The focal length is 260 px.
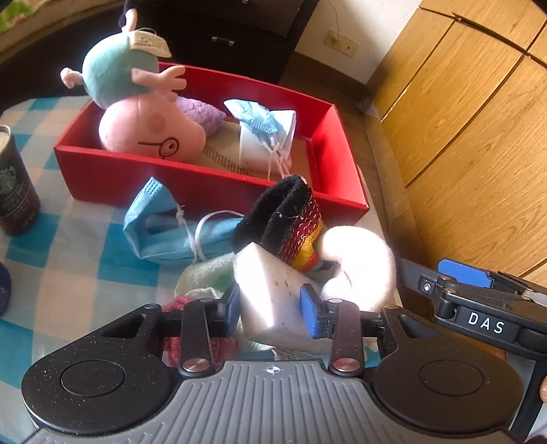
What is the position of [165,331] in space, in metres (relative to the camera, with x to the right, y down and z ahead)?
(-0.041, 0.038, 0.085)

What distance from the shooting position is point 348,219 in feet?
0.759

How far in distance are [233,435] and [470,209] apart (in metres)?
0.604

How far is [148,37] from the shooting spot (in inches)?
6.10

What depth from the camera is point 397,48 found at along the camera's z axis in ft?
2.893

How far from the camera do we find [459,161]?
49.3 centimetres

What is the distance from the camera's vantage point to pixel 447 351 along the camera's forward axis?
5.7cm

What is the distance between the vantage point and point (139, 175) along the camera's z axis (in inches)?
6.91

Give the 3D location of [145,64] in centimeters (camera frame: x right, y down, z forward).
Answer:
(-10.7, -13.9, 16.0)

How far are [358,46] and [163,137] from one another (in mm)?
1295

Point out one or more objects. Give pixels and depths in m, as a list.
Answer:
- white sponge block (274,294): 0.129 m
- checked tablecloth (78,246): 0.177 m
- blue face mask (160,221): 0.189 m
- red box (191,183): 0.185 m

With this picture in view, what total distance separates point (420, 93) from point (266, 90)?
72.2 cm

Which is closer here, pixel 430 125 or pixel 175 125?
pixel 175 125

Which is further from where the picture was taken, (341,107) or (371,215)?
(341,107)

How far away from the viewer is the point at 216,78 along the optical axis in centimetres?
27.5

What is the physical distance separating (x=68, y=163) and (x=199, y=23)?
0.915m

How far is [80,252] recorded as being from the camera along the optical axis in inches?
6.89

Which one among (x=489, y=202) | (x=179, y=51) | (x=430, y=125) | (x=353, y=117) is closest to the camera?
(x=489, y=202)
